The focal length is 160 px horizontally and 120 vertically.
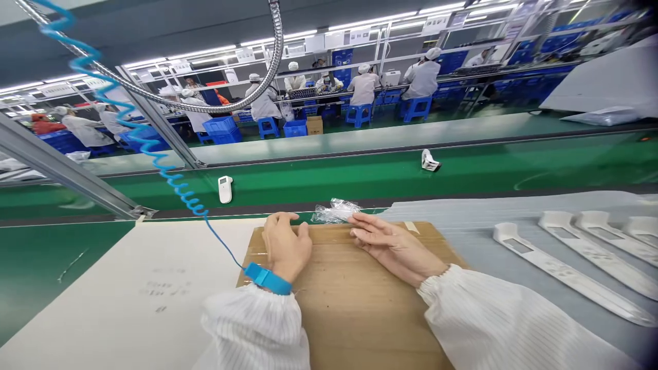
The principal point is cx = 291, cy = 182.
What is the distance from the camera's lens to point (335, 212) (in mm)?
370

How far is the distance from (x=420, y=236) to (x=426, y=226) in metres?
0.034

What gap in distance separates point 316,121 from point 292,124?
0.442m

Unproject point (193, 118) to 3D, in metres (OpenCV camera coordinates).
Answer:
(-2.222, -1.937, 3.629)

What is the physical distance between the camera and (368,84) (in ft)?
9.012

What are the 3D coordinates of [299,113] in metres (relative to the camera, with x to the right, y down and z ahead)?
(0.193, -2.378, 4.143)

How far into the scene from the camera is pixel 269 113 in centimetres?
322.0

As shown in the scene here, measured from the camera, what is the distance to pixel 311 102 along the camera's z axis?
441.6cm

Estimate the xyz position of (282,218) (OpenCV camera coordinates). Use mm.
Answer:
(-17, 87, 299)

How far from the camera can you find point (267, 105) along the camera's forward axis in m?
3.066

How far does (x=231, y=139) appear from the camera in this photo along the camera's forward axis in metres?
3.414

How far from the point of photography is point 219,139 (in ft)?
10.874

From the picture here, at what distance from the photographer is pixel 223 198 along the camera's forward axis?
0.486 metres

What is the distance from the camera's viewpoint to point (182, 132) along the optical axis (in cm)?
539.6
